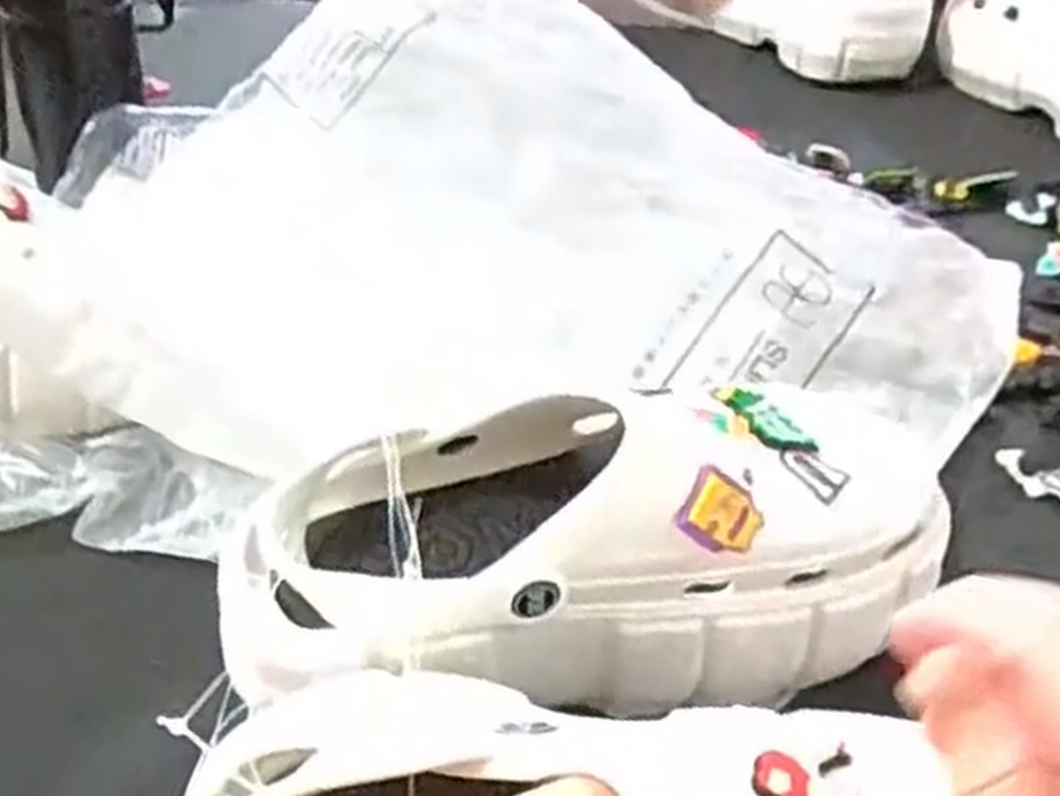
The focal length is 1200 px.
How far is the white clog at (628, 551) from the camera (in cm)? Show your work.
Edge pixels: (220, 574), (949, 537)
Actual size: about 25.0 cm
Apparent size = sqrt((949 - 220)^2 + (574 - 537)^2) = 730 px
Distance from the camera = focal length * actual size / apparent size = 1200 * 25.0 / 730 = 41.1 cm
